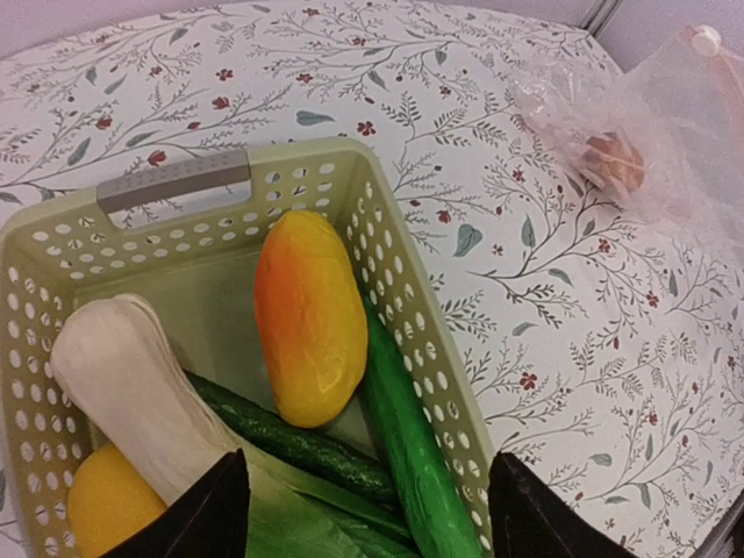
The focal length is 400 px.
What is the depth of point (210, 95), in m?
0.301
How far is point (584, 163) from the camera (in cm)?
34.8
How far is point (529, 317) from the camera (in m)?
0.279
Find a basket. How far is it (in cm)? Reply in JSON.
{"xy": [65, 256], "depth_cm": 18.3}
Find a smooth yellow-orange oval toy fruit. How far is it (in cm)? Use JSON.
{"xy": [310, 319], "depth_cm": 18.3}
